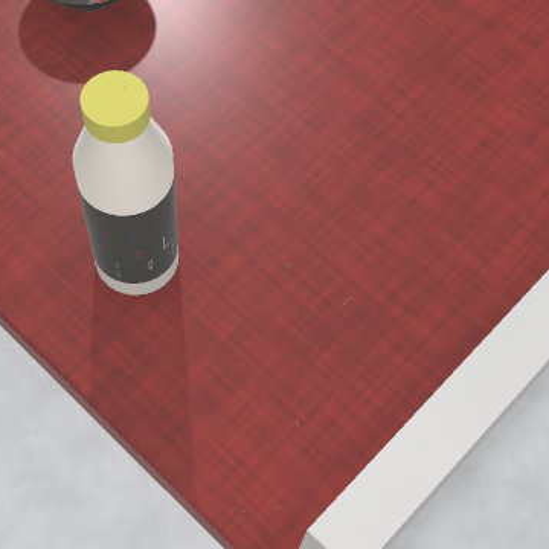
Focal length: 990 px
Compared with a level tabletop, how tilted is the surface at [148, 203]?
90 deg
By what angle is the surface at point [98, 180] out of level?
70 deg
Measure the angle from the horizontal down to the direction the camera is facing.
64 deg
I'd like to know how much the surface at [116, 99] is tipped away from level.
0 deg
